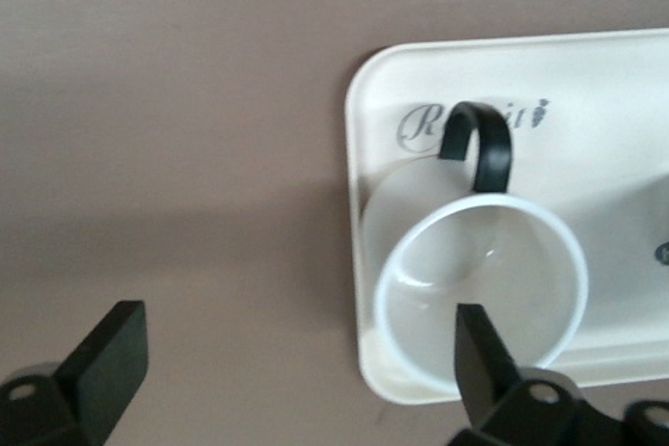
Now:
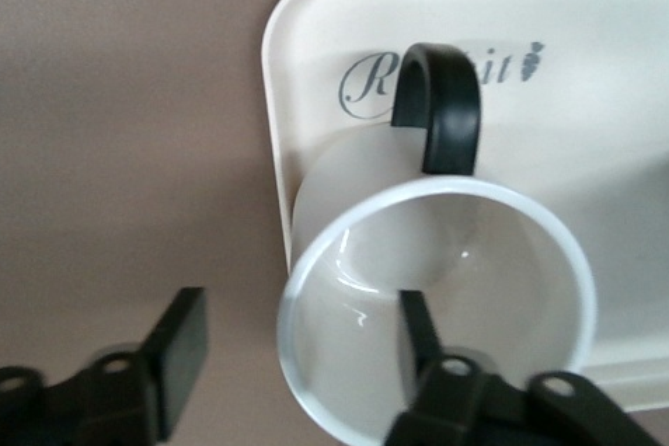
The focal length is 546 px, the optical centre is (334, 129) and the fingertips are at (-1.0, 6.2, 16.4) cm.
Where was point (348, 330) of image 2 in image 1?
[406, 317]
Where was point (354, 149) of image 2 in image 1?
[411, 174]
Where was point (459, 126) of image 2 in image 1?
[498, 160]
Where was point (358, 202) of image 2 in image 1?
[428, 214]
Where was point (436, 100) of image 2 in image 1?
[483, 143]
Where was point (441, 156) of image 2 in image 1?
[485, 180]
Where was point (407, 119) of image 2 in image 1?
[451, 154]
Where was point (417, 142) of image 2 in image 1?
[462, 170]
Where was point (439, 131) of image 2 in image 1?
[485, 163]
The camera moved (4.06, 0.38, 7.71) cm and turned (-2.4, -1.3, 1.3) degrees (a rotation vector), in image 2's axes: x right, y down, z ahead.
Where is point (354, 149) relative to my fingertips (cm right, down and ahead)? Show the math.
Match in image 1: (411, 174)
Lens distortion: small
Corrected for the turn = (411, 174) rotated by (2.4, 1.3, -1.3) degrees = (424, 149)
Disparity in x = 424 - 354 = 70 px
Pixels from centre = 424 - 334 = 90 px
Depth = (focal length * move right - pixels from centre * move ahead) / disparity = (546 * 4.06 - 90 * 7.71) / 70 = (2216.76 - 693.9) / 70 = 1522.86 / 70 = 21.8 cm
Right of the camera = (x - centre x) * depth / focal length = (354 - 334) * 21.8 / 546 = 0.8 cm
Down from the camera = (y - centre y) * depth / focal length = (149 - 129) * 21.8 / 546 = 0.8 cm
Offset = (right, down, depth) - fingertips = (0.8, 0.8, 21.8) - (-1.0, 6.2, 16.4) = (1.8, -5.4, 5.4) cm
If I closed now, would that point be between the fingertips? no
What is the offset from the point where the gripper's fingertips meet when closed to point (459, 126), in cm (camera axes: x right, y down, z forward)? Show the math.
Match in image 1: (498, 160)
Lens distortion: small
Corrected for the turn = (498, 160) rotated by (2.4, 1.3, -1.3) degrees = (512, 133)
Disparity in x = 512 - 459 = 53 px
Pixels from centre = 512 - 334 = 178 px
Depth = (focal length * move right - pixels from centre * move ahead) / disparity = (546 * 4.06 - 178 * 7.71) / 53 = (2216.76 - 1372.38) / 53 = 844.38 / 53 = 15.9 cm
Right of the camera = (x - centre x) * depth / focal length = (459 - 334) * 15.9 / 546 = 3.6 cm
Down from the camera = (y - centre y) * depth / focal length = (126 - 129) * 15.9 / 546 = -0.1 cm
Offset = (right, down, depth) - fingertips = (3.6, -0.1, 15.9) - (-1.0, 6.2, 16.4) = (4.6, -6.3, -0.5) cm
If I closed now, would that point be between the fingertips? no
